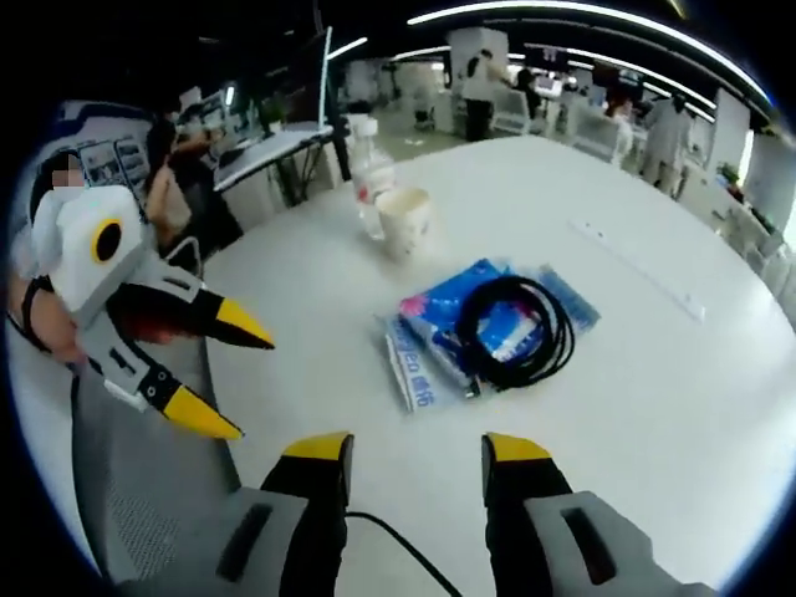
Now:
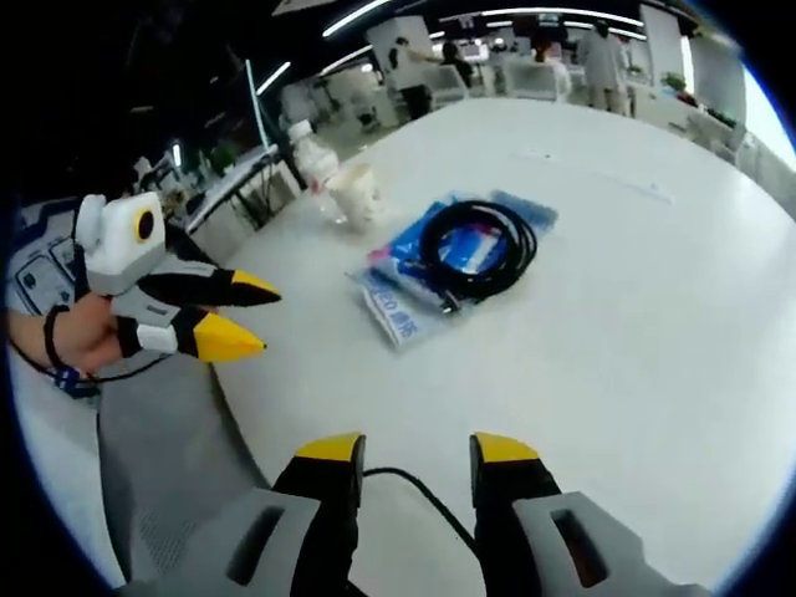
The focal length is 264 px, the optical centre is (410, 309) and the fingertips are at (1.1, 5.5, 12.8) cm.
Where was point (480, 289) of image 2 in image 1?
[508, 380]
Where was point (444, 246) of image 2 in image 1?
[483, 319]
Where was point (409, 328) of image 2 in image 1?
[427, 398]
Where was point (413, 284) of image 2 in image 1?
[443, 356]
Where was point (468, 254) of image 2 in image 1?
[503, 334]
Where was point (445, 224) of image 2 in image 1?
[490, 295]
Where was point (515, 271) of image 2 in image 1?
[545, 368]
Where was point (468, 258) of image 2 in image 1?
[502, 339]
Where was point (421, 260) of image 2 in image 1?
[458, 336]
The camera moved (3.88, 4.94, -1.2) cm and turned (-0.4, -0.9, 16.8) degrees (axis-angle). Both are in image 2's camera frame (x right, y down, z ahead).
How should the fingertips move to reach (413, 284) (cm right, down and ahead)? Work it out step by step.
Match in image 1: (443, 356)
Lens distortion: small
Corrected for the turn = (443, 356) rotated by (0.4, 0.9, -16.8) degrees = (459, 342)
Parallax in y = 342 - 284 = 58 px
Pixels from centre = 342 - 309 = 33 px
Depth = (focal length × move down - pixels from centre × move ahead) / parallax = (264 × 4.94 - 33 × (-1.2)) / 58 = (1304.16 - (-39.6)) / 58 = 1343.76 / 58 = 23.2 cm
Right of the camera = (x - centre x) × depth / focal length = (413 - 410) × 23.2 / 264 = 0.3 cm
Down from the camera = (y - centre y) × depth / focal length = (284 - 309) × 23.2 / 264 = -2.2 cm
From the fingertips = (right, down, depth) - fingertips = (0.3, -2.2, 23.2) - (1.1, 5.5, 12.8) = (-0.8, -7.7, 10.4) cm
If I closed now, would that point be between the fingertips? no
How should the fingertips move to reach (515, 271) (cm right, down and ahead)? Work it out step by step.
Match in image 1: (545, 368)
Lens distortion: too large to triangulate
Estimated depth ≈ 21.5 cm
Right of the camera ≈ 9.1 cm
Down from the camera ≈ -3.3 cm
From the fingertips = (right, down, depth) - fingertips = (9.1, -3.3, 21.5) - (1.1, 5.5, 12.8) = (8.0, -8.8, 8.7) cm
If I closed now, would that point be between the fingertips? no
